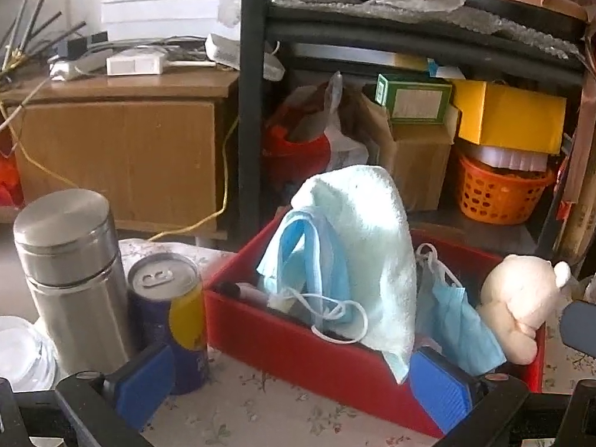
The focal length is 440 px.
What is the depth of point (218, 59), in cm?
69.3
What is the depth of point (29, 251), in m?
0.210
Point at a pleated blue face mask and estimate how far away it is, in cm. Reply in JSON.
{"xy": [303, 264], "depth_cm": 33.6}
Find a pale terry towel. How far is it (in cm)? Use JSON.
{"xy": [359, 201], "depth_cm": 38.3}
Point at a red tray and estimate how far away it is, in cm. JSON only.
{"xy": [353, 376], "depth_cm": 32.5}
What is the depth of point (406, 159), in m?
0.769
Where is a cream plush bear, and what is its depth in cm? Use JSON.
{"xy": [519, 296], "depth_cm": 32.0}
